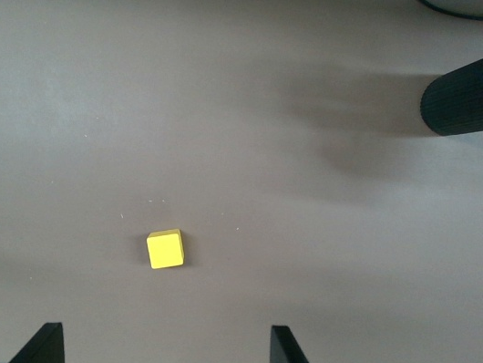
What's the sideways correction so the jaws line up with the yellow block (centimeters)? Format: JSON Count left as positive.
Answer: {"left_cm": 3.0}
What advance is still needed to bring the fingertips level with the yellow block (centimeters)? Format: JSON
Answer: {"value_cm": 37.6}
